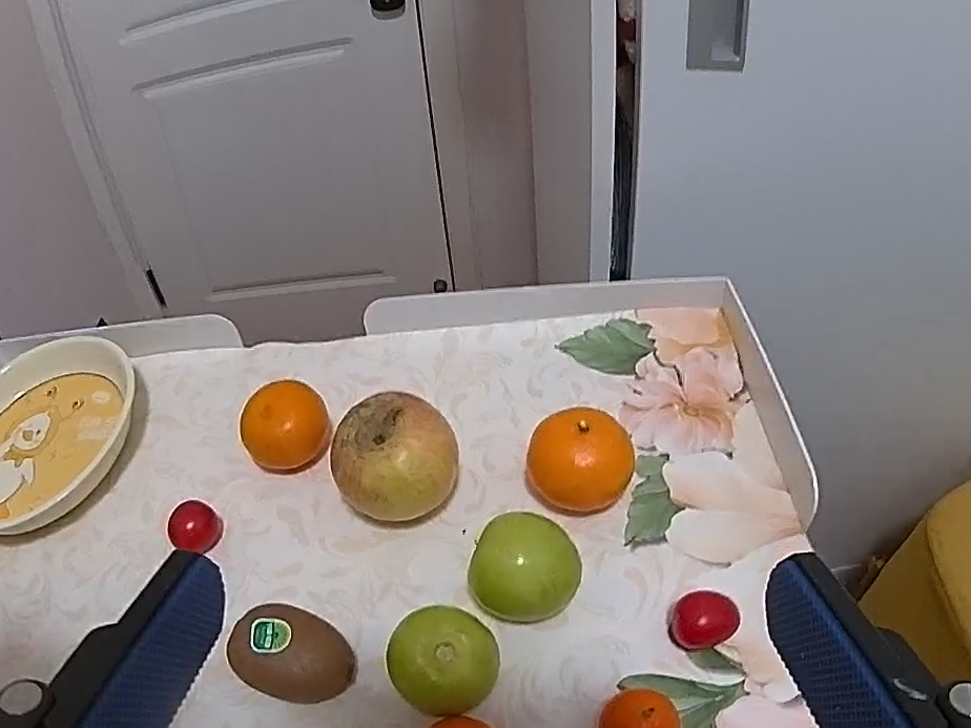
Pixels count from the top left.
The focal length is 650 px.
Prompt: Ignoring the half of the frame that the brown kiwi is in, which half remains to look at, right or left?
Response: Right.

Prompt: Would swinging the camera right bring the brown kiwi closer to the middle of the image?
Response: No.

